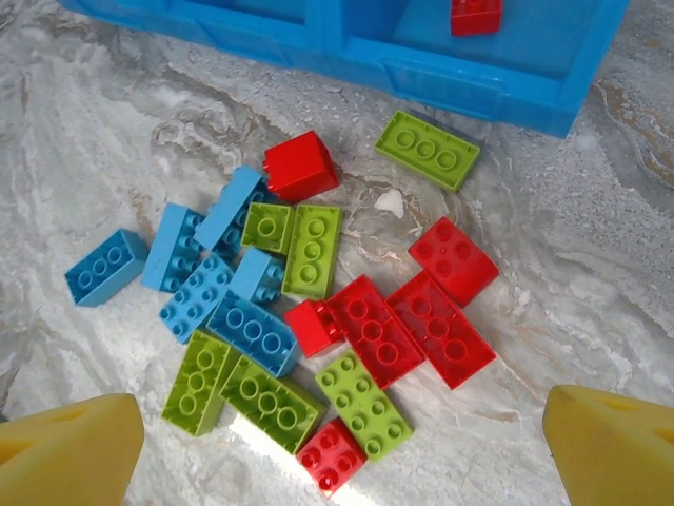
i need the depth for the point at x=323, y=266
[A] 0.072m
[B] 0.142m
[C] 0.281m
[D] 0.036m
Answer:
C
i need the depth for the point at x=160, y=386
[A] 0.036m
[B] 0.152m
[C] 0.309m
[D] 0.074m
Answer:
C
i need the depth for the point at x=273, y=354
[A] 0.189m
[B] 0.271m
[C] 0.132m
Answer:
B
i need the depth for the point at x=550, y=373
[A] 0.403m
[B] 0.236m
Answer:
B
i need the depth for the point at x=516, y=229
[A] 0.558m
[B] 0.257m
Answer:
B
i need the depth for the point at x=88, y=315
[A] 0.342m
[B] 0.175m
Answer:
A
